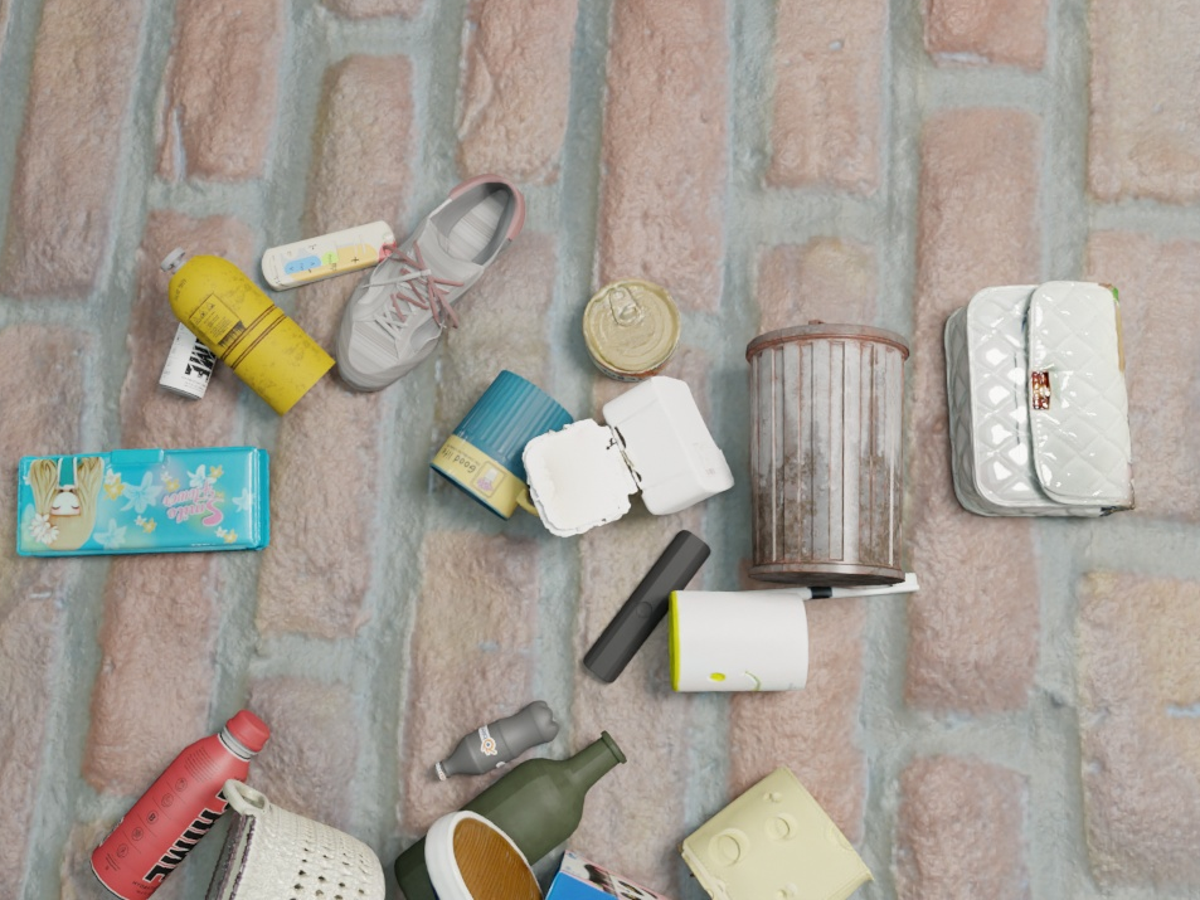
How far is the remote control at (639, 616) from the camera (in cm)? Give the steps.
Edges: (698, 537), (593, 677)
Physical size across the view ≈ 15.1 cm
Size in the image = √((698 - 593)² + (677 - 537)²) = 175 px
Focal length ≈ 1160 px
Distance = focal length · physical size / size in the image = 1160 · 15.1 / 175 = 100.1 cm
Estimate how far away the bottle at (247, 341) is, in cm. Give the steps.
Edges: (166, 256), (309, 390)
Physical size across the view ≈ 17.2 cm
Size in the image = √((309 - 166)² + (390 - 256)²) = 196 px
Distance = focal length · physical size / size in the image = 1160 · 17.2 / 196 = 101.8 cm
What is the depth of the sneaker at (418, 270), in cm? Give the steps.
Edges: (519, 191), (340, 378)
Physical size across the view ≈ 22.8 cm
Size in the image = √((519 - 340)² + (378 - 191)²) = 259 px
Distance = focal length · physical size / size in the image = 1160 · 22.8 / 259 = 102.1 cm
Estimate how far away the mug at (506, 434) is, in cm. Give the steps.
Edges: (540, 388), (467, 495)
Physical size across the view ≈ 11.1 cm
Size in the image = √((540 - 467)² + (495 - 388)²) = 130 px
Distance = focal length · physical size / size in the image = 1160 · 11.1 / 130 = 99.0 cm
